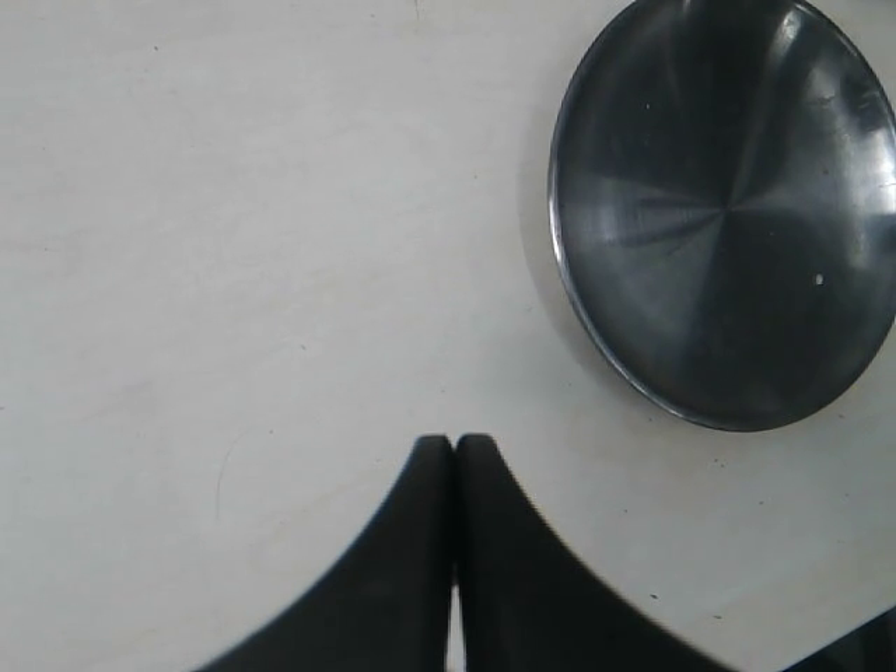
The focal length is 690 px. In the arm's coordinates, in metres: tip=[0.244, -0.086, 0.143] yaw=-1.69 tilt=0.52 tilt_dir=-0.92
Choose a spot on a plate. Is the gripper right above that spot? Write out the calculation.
Plate: at (728, 212)
Going straight down, the gripper lands at: (302, 390)
Error right in the picture ~ 0.195 m
Error up in the picture ~ 0.074 m
Picture right, in the arm's axes = (cos(yaw), sin(yaw)) = (cos(-1.69), sin(-1.69)) = (-0.119, -0.993)
Picture up, in the arm's axes = (-sin(yaw), cos(yaw)) = (0.993, -0.119)
Move = error right * picture right + error up * picture up = 0.195 * (-0.119, -0.993) + 0.074 * (0.993, -0.119) = (0.050, -0.202) m
New position = tip + move = (0.244, -0.086) + (0.050, -0.202) = (0.294, -0.288) m
Distance to move = sqrt(0.050**2 + (-0.202)**2) = 0.208 m
Lined up (within 0.02 m)? 0.208 >= 0.02, so no
